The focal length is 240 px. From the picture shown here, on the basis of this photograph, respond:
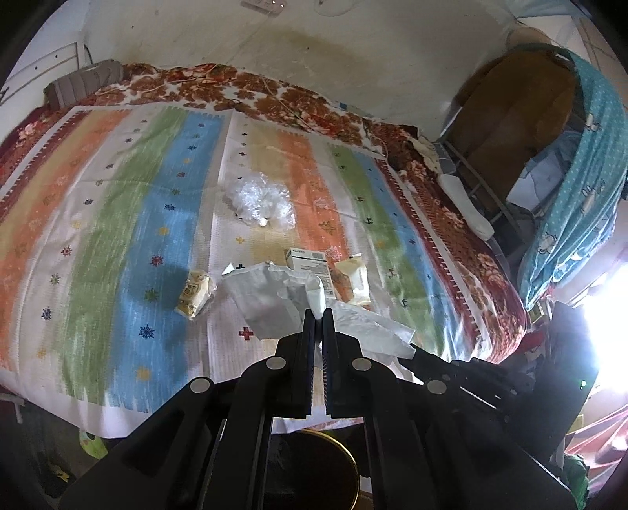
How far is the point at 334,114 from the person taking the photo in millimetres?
955

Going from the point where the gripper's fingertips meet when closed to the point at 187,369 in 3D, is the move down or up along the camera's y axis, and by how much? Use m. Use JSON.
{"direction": "down", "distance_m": 0.106}

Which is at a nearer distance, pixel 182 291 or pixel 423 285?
pixel 182 291

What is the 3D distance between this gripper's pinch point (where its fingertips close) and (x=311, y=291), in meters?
0.018

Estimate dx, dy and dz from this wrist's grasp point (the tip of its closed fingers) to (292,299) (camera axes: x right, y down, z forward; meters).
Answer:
(-0.015, -0.010, 0.013)

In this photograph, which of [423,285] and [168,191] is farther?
[423,285]

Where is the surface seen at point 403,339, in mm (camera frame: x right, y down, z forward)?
(77, 71, 197)

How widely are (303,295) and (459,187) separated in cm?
123.7

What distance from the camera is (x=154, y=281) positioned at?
300mm

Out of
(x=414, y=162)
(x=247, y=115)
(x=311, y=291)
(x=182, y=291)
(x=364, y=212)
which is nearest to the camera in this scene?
(x=311, y=291)

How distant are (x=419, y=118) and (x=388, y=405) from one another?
4.853 ft

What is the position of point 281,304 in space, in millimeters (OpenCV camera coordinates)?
(-23, 28, 148)

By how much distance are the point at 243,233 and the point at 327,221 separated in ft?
0.667

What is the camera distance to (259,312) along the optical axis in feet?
0.496

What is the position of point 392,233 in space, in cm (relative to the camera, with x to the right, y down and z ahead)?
(20.6, -7.2, 64.3)

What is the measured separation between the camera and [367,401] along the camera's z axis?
2.52 inches

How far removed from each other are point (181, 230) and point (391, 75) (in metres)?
1.198

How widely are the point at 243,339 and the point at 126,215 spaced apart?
31.1cm

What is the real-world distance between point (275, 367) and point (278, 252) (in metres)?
0.369

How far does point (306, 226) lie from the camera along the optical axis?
50.7cm

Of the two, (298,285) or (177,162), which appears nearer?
(298,285)

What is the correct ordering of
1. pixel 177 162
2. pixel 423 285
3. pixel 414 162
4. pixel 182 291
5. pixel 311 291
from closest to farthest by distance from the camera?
pixel 311 291 → pixel 182 291 → pixel 177 162 → pixel 423 285 → pixel 414 162

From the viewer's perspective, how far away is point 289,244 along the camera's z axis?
0.459 metres

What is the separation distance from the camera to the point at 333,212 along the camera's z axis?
573mm

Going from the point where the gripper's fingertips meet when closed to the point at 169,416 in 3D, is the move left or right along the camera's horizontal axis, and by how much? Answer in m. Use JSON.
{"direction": "left", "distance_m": 0.042}

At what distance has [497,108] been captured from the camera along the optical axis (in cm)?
77.9

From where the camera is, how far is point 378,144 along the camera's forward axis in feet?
3.331
